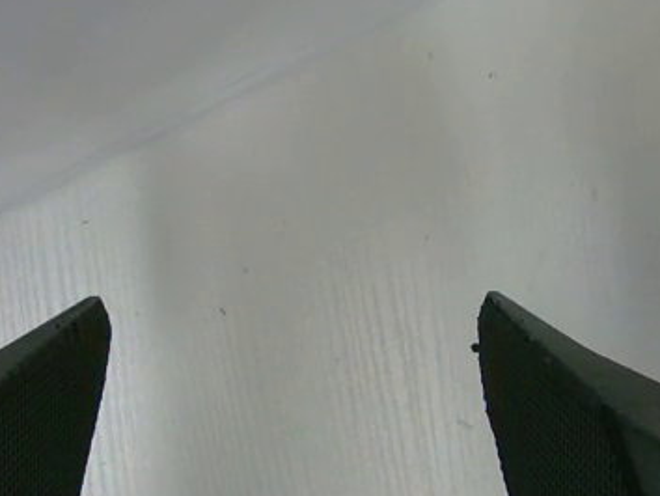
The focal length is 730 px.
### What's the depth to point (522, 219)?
I'd estimate 33.7 centimetres.

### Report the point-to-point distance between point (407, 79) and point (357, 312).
My estimate is 10.5 centimetres.

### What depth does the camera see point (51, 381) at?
Approximately 11.4 centimetres.

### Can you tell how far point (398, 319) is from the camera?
Its depth is about 32.7 centimetres.

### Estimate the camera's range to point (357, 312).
I'd estimate 32.3 centimetres.

